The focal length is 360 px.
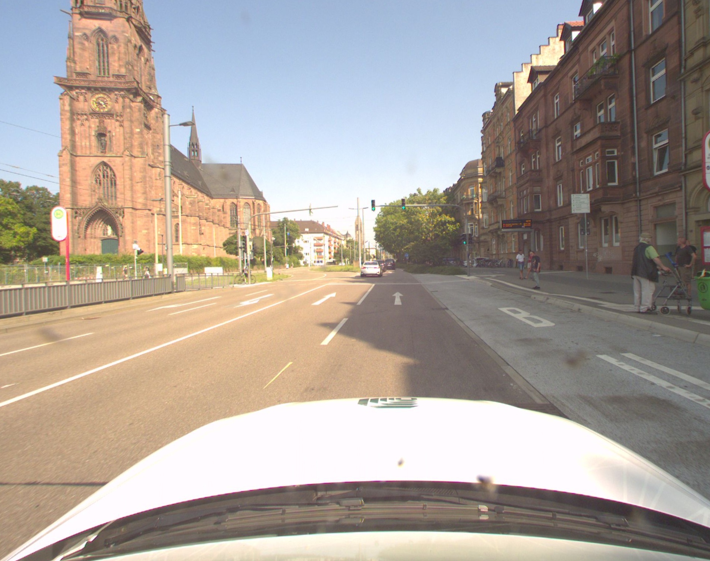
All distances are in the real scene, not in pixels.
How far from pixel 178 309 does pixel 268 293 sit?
5.42 meters

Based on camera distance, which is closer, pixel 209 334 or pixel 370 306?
pixel 209 334

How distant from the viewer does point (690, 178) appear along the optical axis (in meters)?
14.8

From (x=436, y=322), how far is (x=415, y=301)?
179 inches

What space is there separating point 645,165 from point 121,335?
23316 mm

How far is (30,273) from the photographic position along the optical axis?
47.3 metres

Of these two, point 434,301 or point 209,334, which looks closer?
point 209,334

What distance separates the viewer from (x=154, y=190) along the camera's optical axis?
71524mm

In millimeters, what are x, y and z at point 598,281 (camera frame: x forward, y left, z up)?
(16247, -11531, -68)

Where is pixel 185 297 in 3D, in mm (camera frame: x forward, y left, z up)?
(18623, 8236, -775)

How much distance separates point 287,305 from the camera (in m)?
12.8

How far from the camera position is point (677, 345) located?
5.23 meters

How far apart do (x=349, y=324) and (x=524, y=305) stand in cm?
546

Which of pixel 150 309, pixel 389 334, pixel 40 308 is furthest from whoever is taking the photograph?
pixel 150 309

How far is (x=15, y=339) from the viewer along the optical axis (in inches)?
362

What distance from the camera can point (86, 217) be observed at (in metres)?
63.4

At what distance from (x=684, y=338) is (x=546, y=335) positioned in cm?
204

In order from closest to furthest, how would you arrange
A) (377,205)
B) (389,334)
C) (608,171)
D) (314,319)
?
(389,334) → (314,319) → (608,171) → (377,205)

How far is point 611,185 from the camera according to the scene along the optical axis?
19.0m

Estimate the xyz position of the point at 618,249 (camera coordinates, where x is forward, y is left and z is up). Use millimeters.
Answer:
(19937, -15431, 1778)

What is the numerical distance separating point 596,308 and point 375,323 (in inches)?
206

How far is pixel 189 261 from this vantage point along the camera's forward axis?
5875 centimetres

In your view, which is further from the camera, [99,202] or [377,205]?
[99,202]
